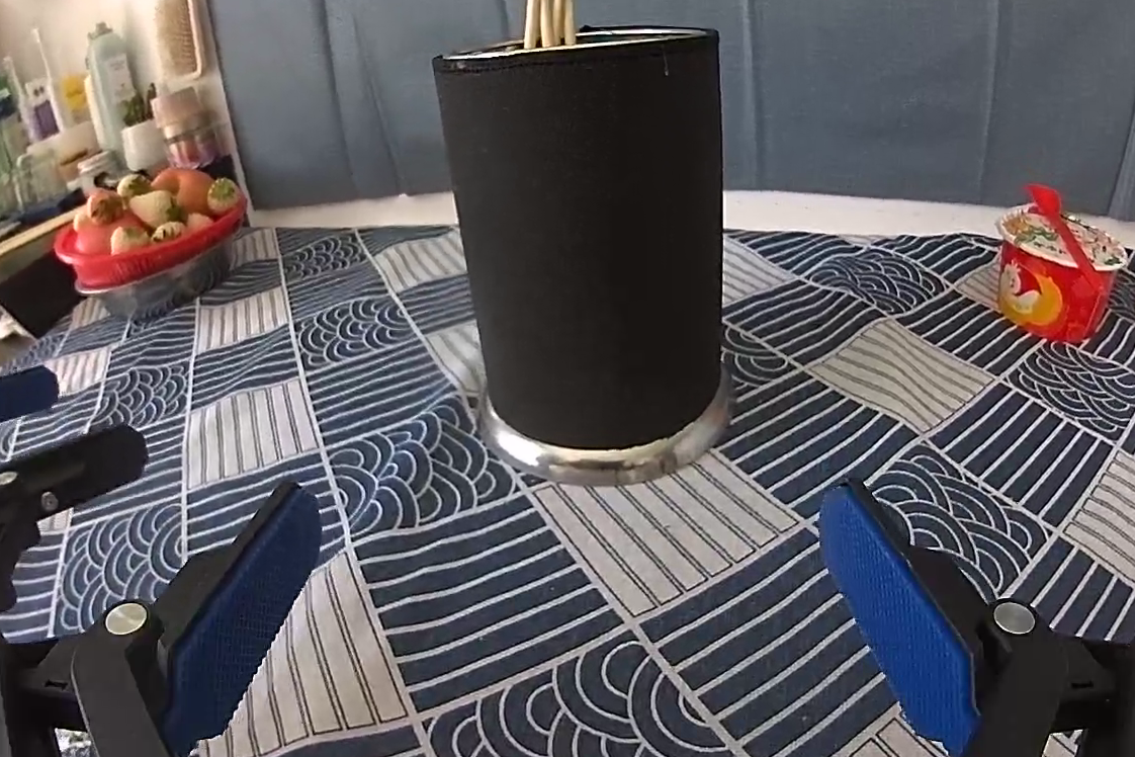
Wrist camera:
**Question:** Measured side to side, is the black cylindrical utensil holder larger than 5 inches?
**Answer:** No.

**Question:** Is it the black cylindrical utensil holder or the red spoon that's closer to the camera?
**Answer:** The black cylindrical utensil holder.

